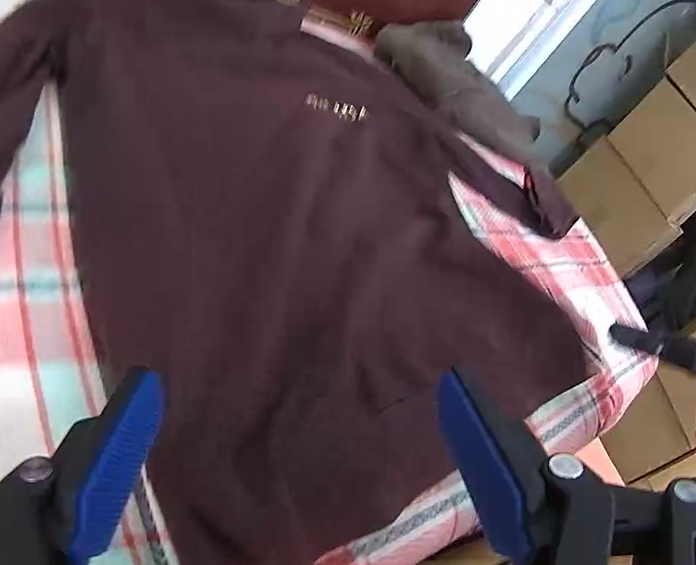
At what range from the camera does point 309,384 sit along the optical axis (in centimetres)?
23.0

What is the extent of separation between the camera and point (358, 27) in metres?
0.616

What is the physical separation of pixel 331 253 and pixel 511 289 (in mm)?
172

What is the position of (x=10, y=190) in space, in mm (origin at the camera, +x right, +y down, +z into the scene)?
(-173, -47, 194)

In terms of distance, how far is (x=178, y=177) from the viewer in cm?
25.9

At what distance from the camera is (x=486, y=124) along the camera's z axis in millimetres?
604

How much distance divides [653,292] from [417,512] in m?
1.738

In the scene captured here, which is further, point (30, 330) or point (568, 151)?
point (568, 151)

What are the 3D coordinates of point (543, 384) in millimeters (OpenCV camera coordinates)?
(156, 80, 344)

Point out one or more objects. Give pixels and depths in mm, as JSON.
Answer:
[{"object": "dark maroon sweater", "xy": [257, 232], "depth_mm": 271}]

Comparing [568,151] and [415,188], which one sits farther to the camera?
[568,151]

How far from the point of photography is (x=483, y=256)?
1.278ft

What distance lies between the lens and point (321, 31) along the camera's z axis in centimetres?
54.6

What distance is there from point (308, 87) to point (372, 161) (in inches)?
3.80

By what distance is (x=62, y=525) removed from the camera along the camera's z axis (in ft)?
0.191

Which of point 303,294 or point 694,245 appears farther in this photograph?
point 694,245

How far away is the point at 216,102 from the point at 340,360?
0.209m

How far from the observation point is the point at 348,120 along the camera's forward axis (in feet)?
1.379
